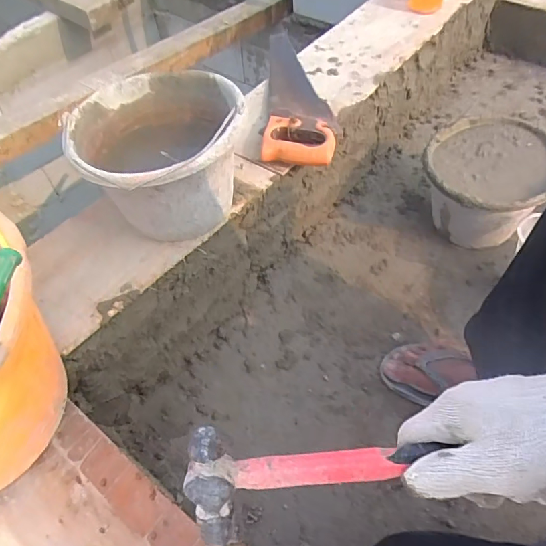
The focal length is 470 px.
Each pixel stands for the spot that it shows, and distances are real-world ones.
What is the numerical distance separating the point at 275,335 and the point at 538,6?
111.9 cm

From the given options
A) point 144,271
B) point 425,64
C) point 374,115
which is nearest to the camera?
point 144,271

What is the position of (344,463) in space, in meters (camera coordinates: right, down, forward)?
(0.053, 0.141, 0.351)

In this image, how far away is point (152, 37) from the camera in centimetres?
207.5

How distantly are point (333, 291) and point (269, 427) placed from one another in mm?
286

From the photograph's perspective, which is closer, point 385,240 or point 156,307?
point 156,307

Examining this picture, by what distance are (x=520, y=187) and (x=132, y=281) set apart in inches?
25.99

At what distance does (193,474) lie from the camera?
0.35 metres

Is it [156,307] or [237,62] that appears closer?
[156,307]

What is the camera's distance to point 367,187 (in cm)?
104.6

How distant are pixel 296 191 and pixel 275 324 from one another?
9.47 inches

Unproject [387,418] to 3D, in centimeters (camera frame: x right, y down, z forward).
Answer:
(18.0, 22.8, 74.4)

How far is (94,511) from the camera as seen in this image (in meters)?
0.49

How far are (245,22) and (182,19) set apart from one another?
1.503 feet

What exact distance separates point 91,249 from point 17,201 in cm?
157.2

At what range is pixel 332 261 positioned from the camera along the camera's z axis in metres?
0.95

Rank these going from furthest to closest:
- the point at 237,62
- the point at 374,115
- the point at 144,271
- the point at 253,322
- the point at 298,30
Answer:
the point at 237,62 > the point at 298,30 > the point at 374,115 > the point at 253,322 > the point at 144,271

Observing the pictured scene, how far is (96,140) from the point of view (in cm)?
65.2

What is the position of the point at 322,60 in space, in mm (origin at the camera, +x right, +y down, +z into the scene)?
(101, -430, 960)

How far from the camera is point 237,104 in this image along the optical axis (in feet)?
1.98

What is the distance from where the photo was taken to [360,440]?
72.0cm

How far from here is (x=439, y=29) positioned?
3.326 ft

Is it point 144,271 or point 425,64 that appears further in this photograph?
point 425,64
